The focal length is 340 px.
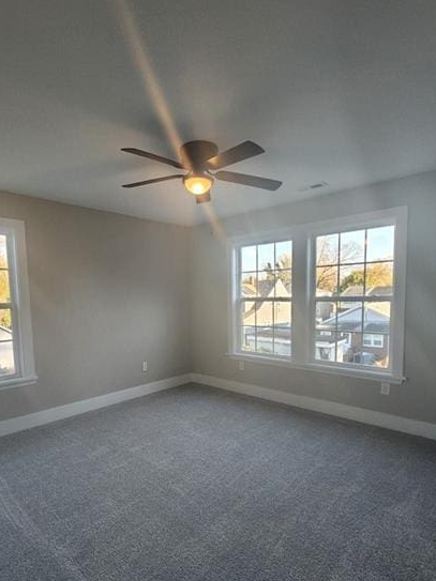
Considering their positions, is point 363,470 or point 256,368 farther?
point 256,368

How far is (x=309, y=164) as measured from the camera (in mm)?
3133

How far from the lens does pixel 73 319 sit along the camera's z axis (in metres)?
3.92

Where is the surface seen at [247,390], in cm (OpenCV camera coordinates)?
(41, 142, 463)

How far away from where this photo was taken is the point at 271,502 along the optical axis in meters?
2.20

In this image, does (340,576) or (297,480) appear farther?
(297,480)

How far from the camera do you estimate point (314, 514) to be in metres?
2.08

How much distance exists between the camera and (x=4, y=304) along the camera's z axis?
3.40 meters

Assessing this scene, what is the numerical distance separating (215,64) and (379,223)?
257 cm

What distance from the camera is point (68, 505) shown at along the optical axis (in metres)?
2.10

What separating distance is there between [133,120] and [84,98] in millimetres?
332

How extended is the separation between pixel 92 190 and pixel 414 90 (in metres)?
2.81

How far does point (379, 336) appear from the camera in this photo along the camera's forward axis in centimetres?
368

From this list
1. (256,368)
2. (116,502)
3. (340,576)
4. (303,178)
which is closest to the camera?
(340,576)

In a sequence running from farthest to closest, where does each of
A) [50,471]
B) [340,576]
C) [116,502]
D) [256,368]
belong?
1. [256,368]
2. [50,471]
3. [116,502]
4. [340,576]

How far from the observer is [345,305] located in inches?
153

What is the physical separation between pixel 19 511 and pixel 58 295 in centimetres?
234

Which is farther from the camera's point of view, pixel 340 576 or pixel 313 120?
pixel 313 120

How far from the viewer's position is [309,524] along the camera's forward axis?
1976mm

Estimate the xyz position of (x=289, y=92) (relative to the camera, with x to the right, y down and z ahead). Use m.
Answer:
(0.39, -1.11, 2.08)

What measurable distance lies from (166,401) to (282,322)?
185 cm

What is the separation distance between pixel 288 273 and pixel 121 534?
337 cm

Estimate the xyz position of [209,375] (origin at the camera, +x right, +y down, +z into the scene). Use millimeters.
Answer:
(-150, 1347, 5123)
